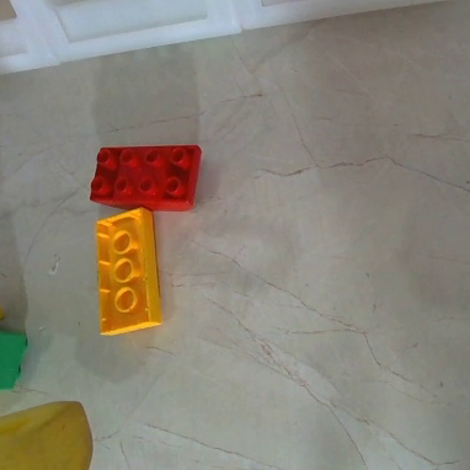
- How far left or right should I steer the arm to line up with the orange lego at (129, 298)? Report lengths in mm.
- To line the gripper up with the orange lego at (129, 298), it needs to move 94 mm left.
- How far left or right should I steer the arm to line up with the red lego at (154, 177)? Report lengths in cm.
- The lateral offset of the red lego at (154, 177) from the gripper fingertips is 8.2 cm left.
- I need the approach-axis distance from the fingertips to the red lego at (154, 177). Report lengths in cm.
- Looking down the gripper's axis, the fingertips are behind the red lego at (154, 177) by 17.9 cm.
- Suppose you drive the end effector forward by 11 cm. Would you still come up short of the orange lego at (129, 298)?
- yes
